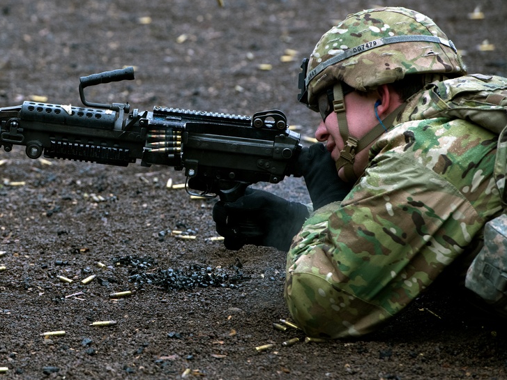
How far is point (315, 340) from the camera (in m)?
7.998
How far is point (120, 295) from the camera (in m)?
9.586
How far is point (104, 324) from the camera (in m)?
8.805
